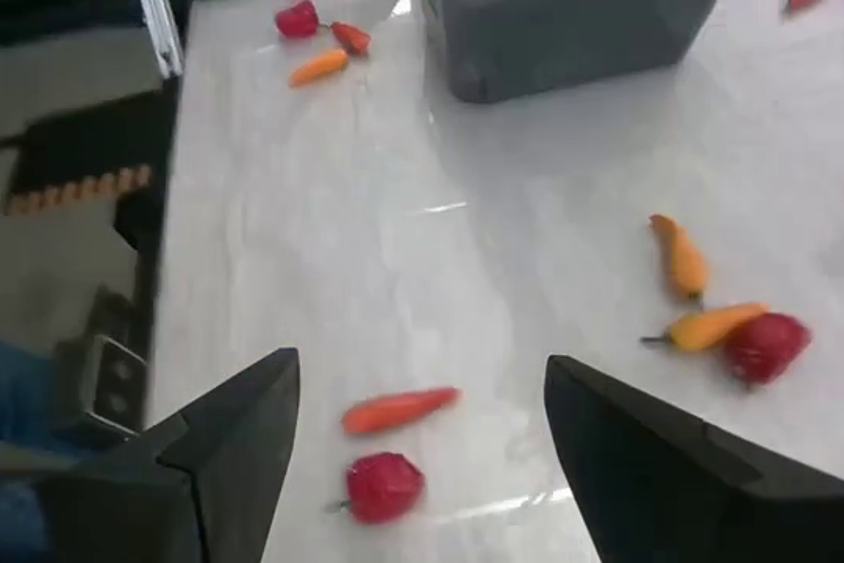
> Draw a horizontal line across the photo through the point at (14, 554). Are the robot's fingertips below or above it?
above
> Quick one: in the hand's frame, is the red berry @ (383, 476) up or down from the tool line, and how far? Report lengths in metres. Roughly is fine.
down by 0.10 metres
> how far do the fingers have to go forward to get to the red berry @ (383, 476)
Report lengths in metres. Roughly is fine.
approx. 0.08 metres
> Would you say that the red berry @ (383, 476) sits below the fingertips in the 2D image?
yes
